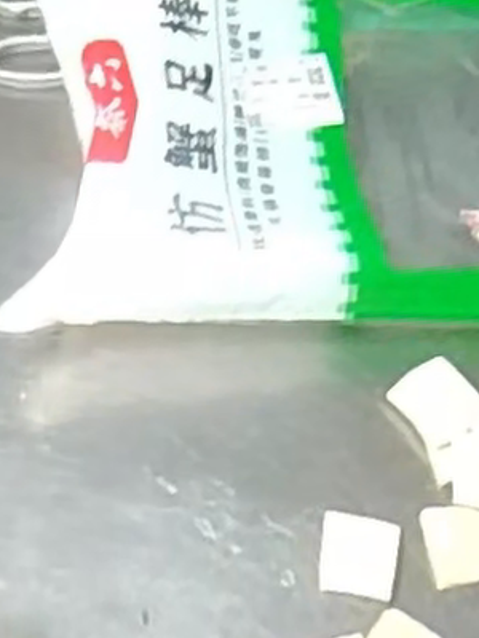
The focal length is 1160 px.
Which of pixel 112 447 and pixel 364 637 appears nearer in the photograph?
pixel 364 637

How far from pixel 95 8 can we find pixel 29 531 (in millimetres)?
334

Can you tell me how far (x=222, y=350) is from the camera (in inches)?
28.78

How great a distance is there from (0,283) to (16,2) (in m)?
0.24

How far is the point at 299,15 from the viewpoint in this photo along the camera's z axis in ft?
2.55

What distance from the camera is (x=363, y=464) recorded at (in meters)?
0.69

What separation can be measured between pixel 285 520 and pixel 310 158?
0.745 feet

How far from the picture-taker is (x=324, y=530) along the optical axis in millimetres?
664

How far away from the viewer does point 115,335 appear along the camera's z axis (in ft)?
2.38

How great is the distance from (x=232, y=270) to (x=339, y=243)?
0.224 feet

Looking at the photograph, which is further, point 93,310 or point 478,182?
point 478,182

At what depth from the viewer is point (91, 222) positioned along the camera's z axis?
66.7cm

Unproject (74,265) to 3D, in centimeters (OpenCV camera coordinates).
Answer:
(-9.5, -3.1, 66.2)

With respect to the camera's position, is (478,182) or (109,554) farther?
(478,182)

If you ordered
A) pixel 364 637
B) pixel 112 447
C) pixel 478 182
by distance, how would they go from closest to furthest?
pixel 364 637 → pixel 112 447 → pixel 478 182

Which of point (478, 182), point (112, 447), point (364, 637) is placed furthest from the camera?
point (478, 182)

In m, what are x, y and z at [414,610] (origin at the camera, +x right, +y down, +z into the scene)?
(0.093, 0.155, 0.643)

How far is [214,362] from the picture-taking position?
0.73 metres

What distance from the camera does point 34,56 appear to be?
33.45 inches

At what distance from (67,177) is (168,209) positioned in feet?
0.41

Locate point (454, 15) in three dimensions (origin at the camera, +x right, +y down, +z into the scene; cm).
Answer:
(15.7, -22.3, 84.8)

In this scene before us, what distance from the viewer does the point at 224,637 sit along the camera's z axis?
64.0 centimetres

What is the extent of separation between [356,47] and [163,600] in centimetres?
41.5
